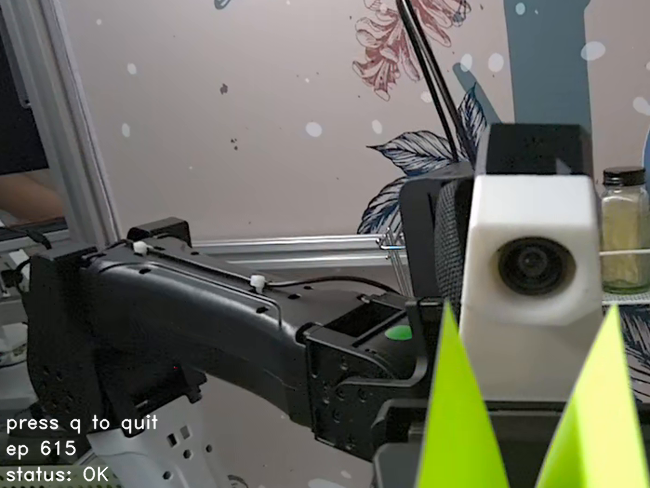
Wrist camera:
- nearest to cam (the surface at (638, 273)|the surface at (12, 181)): the surface at (638, 273)
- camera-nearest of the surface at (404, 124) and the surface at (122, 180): the surface at (404, 124)
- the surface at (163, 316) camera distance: 405 mm
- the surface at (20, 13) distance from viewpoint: 768 mm
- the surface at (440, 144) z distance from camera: 697 mm
